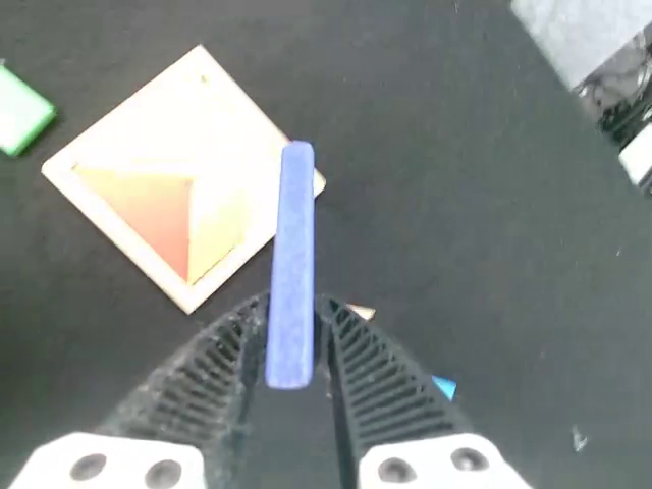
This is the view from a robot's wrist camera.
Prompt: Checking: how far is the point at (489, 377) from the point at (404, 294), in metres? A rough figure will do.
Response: 0.10 metres

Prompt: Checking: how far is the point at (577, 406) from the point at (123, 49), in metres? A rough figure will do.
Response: 0.43 metres

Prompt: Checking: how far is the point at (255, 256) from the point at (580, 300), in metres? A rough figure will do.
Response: 0.27 metres

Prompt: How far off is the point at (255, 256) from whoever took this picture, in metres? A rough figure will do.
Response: 0.31 metres

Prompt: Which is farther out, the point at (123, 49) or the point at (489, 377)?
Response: The point at (489, 377)

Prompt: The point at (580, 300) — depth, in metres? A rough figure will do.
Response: 0.39 metres

